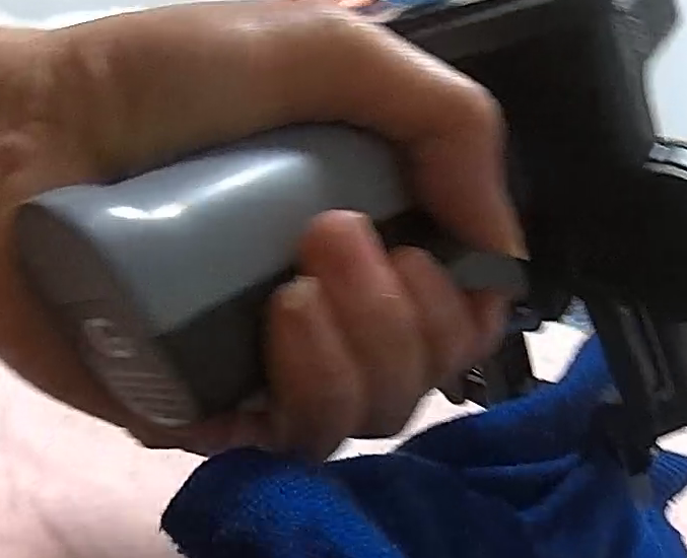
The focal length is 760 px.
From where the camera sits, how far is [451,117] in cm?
15.6

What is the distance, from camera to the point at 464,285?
6.58 inches

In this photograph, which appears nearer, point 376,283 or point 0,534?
point 376,283

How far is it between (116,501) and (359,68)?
0.610ft

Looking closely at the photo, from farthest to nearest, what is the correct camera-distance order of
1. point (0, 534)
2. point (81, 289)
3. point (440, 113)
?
point (0, 534) > point (440, 113) > point (81, 289)

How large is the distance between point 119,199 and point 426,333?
0.224ft

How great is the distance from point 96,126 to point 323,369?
0.066m

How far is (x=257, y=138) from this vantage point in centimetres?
15.3

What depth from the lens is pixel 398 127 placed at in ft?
0.520

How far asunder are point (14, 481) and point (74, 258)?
16.1 centimetres

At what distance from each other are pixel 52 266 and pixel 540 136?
125 millimetres

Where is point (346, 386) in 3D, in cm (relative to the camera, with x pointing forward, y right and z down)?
(14.5, 0.1, 2.1)

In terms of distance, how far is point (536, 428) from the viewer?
0.817ft

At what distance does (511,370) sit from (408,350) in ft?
0.403

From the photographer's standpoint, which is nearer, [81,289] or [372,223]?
[81,289]

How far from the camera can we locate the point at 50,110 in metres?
0.140

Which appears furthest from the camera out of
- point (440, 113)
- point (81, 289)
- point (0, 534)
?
point (0, 534)

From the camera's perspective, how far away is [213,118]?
0.149 meters

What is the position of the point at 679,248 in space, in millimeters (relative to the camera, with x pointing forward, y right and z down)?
(196, 92, -11)

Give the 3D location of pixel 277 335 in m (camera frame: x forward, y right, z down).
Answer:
(0.140, -0.012, 0.010)

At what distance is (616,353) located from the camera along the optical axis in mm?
221

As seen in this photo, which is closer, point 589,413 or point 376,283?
point 376,283

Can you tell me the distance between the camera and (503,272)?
0.568ft
